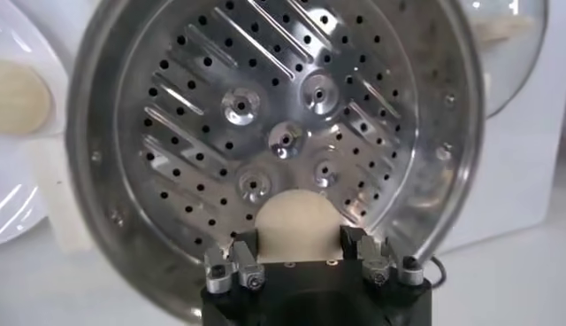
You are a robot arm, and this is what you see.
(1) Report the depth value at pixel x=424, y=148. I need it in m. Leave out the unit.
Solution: 0.293
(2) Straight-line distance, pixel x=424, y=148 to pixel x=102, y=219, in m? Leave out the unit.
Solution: 0.286
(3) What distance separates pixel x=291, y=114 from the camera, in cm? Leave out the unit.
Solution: 26.5
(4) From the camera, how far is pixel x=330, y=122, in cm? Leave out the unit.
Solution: 27.6
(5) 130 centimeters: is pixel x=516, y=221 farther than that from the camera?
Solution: no
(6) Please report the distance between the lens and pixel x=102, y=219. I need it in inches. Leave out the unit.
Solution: 7.5
